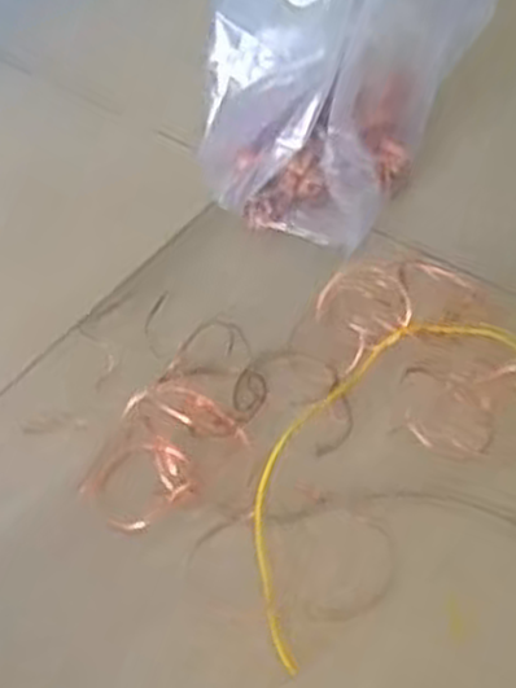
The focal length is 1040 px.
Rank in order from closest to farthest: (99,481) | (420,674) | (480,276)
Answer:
(420,674) → (99,481) → (480,276)

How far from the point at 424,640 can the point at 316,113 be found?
410 mm

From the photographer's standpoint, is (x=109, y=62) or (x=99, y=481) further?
(x=109, y=62)

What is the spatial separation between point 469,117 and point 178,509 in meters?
0.473

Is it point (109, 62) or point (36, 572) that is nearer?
point (36, 572)

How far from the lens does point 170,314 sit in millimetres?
776

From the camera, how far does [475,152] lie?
0.924m

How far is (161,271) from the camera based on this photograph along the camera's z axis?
836mm

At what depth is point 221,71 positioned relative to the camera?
0.790 meters

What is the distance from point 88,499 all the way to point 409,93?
1.395ft

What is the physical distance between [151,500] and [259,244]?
254mm

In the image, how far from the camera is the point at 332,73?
31.01 inches

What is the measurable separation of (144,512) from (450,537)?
204 mm

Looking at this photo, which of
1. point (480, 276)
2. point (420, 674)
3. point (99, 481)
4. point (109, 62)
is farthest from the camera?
point (109, 62)

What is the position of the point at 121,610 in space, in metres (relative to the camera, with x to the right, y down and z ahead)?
(-0.086, 0.168, 0.647)

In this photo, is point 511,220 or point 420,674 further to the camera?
point 511,220

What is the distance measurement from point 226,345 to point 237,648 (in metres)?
0.227

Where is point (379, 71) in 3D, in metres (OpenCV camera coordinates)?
(0.096, -0.215, 0.837)

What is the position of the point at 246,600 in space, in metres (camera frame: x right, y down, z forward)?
(-0.007, 0.161, 0.643)

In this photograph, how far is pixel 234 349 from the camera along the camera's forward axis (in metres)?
0.763

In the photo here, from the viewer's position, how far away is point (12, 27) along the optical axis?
1.106 metres

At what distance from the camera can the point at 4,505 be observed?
0.695 m

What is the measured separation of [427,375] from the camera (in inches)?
29.20
